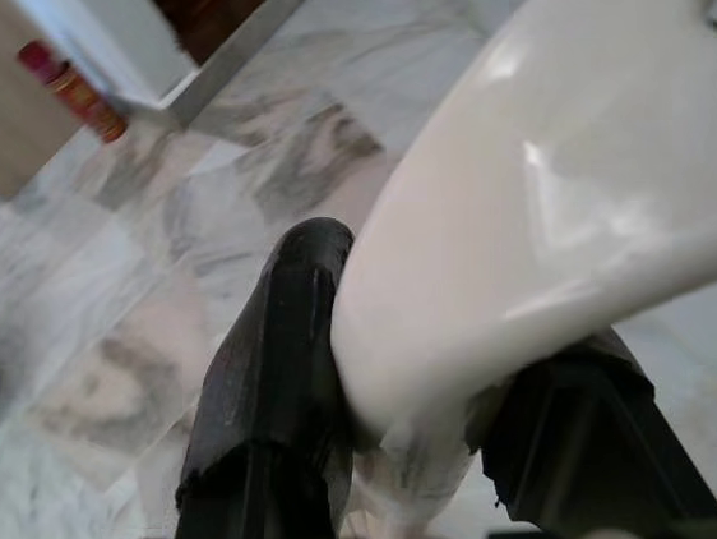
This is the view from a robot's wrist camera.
In camera coordinates, the point at (605, 0) has a depth of 6.0 cm.
In camera coordinates, the point at (681, 451) has a depth of 7.3 cm.
In camera coordinates, the point at (416, 477) has a depth of 7.3 cm.
